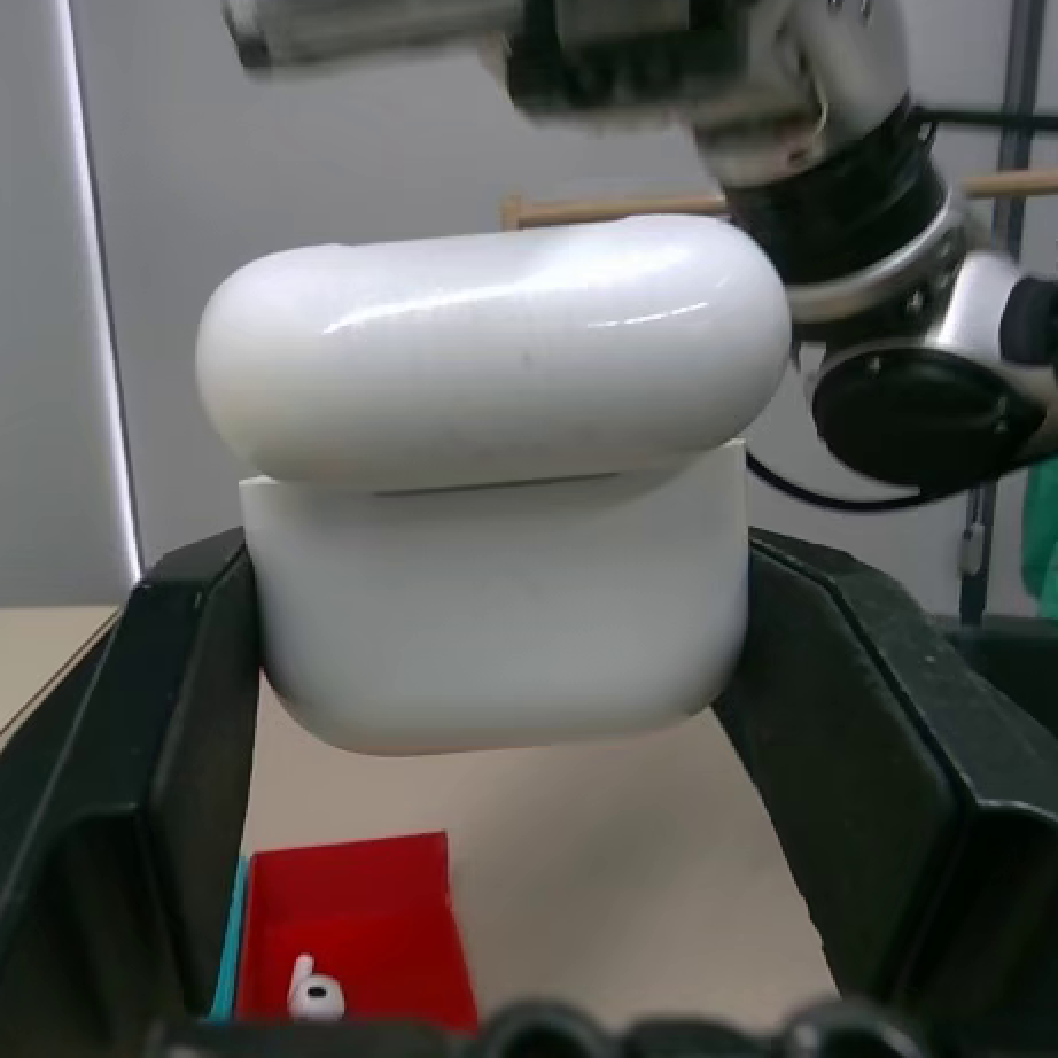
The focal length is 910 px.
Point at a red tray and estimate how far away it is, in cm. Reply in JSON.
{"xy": [361, 907], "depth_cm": 34.2}
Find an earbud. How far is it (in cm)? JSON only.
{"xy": [315, 999], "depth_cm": 29.4}
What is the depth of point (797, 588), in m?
0.080
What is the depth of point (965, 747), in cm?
6.0
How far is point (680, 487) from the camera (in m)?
0.083
